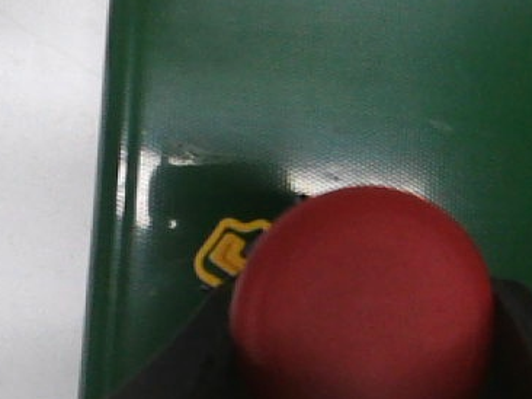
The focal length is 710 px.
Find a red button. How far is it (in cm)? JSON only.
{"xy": [364, 306], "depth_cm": 10.2}
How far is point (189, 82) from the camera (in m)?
0.174
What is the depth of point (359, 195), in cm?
11.3
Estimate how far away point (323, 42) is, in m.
0.180
